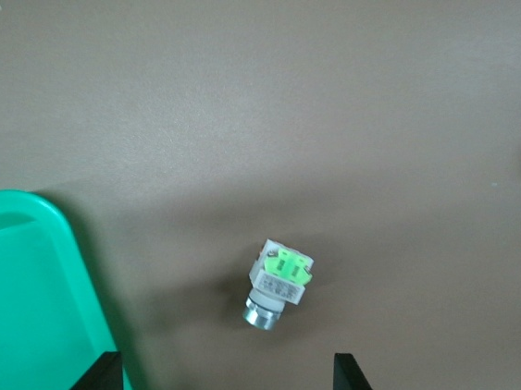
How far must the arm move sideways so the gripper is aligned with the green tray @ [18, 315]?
16.8 cm to the left.
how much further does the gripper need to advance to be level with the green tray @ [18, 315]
10.6 cm.
